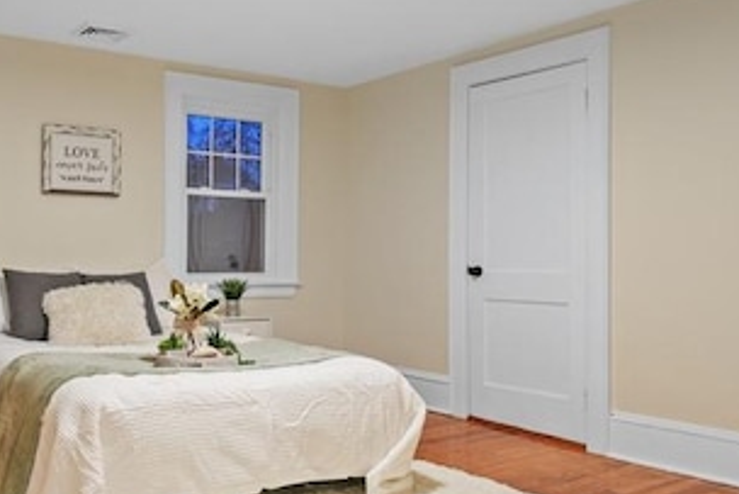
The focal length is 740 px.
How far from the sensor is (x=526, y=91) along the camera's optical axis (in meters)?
4.65

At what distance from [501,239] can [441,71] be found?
4.00ft

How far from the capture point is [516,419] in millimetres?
4632

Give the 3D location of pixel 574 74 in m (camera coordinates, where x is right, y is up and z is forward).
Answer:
(1.07, 0.94, 4.41)

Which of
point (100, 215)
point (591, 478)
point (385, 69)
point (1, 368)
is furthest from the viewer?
point (385, 69)

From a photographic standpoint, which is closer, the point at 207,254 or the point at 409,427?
the point at 409,427

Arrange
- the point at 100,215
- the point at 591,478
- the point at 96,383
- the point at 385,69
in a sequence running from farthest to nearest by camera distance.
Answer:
the point at 385,69 → the point at 100,215 → the point at 591,478 → the point at 96,383

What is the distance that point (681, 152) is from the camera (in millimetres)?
3968

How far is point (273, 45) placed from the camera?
4.59 meters

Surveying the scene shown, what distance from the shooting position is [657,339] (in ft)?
13.2

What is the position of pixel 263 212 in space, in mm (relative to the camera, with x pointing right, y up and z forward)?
(-804, 251, 5435)

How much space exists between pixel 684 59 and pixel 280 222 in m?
2.68

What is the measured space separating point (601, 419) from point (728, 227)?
114 cm

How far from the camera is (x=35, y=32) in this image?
4039 mm

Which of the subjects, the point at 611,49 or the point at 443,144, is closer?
the point at 611,49

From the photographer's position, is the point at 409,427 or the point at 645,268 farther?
the point at 645,268

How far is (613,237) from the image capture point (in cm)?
422

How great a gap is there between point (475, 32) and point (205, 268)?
2.29 meters

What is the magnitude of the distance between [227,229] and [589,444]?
267cm

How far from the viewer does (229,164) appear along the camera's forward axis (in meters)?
5.26

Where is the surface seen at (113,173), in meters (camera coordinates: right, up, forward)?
(-1.62, 0.47, 4.45)

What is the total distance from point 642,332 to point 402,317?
1.67 metres

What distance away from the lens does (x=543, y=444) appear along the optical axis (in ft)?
14.1
